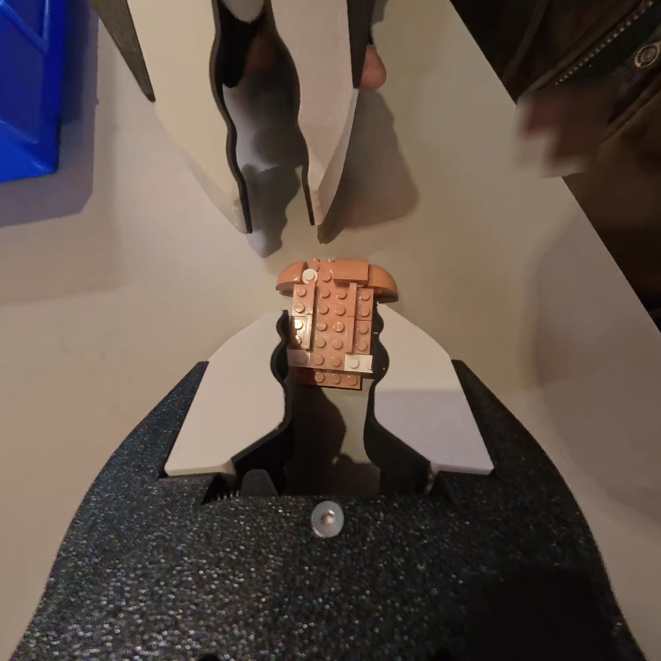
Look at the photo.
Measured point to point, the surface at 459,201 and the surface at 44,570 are 28.8 cm apart.
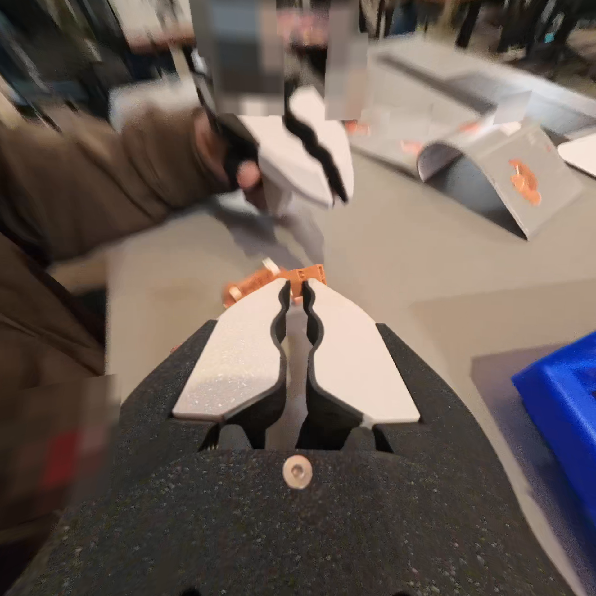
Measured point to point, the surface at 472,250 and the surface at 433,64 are 55.3 cm apart.
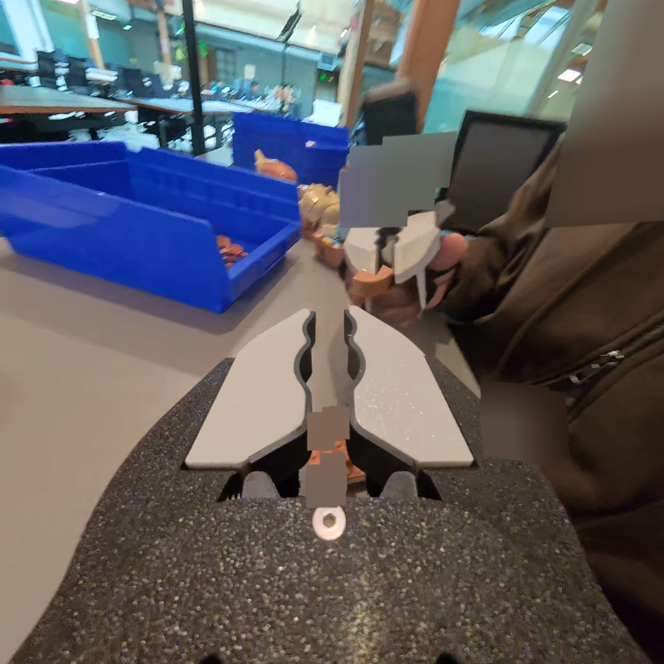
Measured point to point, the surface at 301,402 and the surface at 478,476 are 4.6 cm apart.
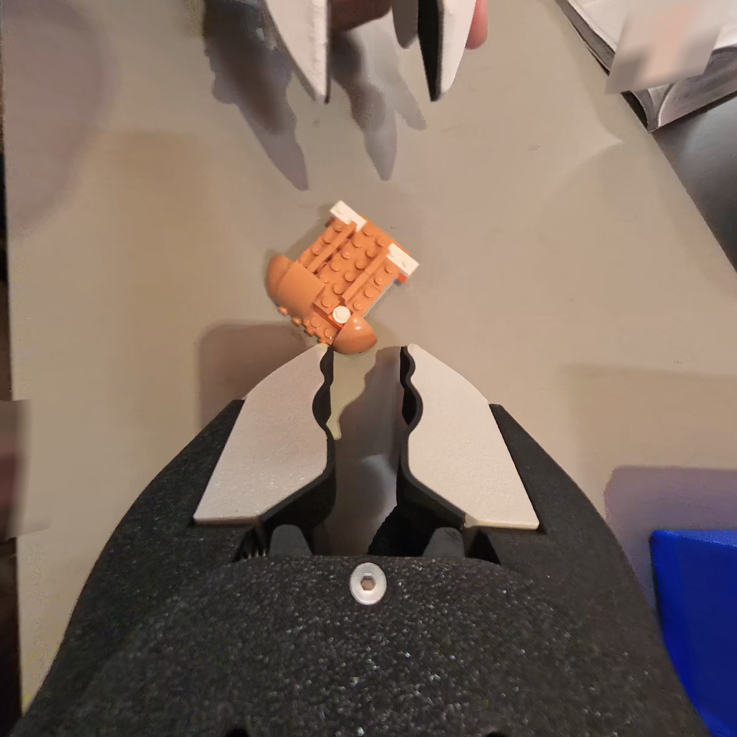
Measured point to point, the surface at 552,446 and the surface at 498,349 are 5.7 cm apart.
